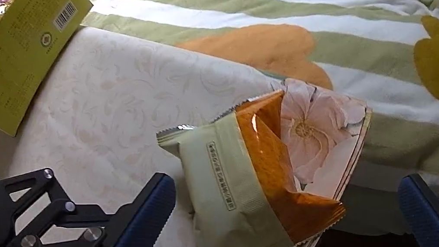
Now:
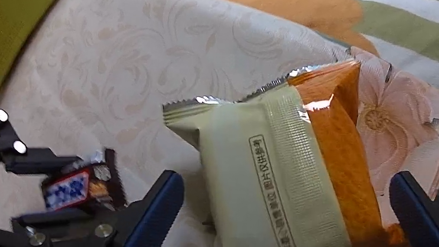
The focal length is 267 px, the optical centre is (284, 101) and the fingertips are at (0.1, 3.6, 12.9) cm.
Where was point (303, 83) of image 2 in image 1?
[243, 109]
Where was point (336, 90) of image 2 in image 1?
[259, 111]
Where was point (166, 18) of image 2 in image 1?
[152, 71]
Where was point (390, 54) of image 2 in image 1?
[338, 76]
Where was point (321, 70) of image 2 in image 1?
[257, 99]
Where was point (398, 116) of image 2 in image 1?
[321, 125]
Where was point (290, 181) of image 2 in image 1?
[229, 166]
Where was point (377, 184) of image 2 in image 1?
[306, 174]
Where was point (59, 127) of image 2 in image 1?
[78, 158]
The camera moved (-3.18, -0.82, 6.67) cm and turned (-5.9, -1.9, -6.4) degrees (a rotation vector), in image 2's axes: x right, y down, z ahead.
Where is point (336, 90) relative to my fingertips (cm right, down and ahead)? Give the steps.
In image 1: (259, 111)
Lens distortion: small
With the camera's turn undone = (259, 111) rotated by (5.9, 1.9, 6.4) degrees = (268, 81)
Shift in x = 268 − 336 = -68 px
Pixels from centre = 268 − 284 = -16 px
Depth = (focal length × move right − pixels from centre × move ahead) ÷ shift = (267 × (-3.18) − (-16) × 6.67) ÷ (-68) = (-849.06 − (-106.72)) ÷ (-68) = -742.34 ÷ (-68) = 10.9 cm
Right of the camera = (x − centre x) × depth ÷ focal length = (336 − 284) × 10.9 ÷ 267 = 2.1 cm
Down from the camera = (y − centre y) × depth ÷ focal length = (90 − 101) × 10.9 ÷ 267 = -0.4 cm
Offset = (right, down, depth) − fingertips = (2.1, -0.4, 10.9) − (0.1, 3.6, 12.9) = (2.0, -4.0, -2.0) cm
Between the fingers? no
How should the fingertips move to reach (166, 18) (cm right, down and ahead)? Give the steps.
In image 1: (152, 71)
Lens distortion: too large to triangulate
Estimated depth ≈ 18.8 cm
Right of the camera ≈ -9.3 cm
Down from the camera ≈ -6.5 cm
Offset = (right, down, depth) − fingertips = (-9.3, -6.5, 18.8) − (0.1, 3.6, 12.9) = (-9.4, -10.1, 5.9) cm
Between the fingers? no
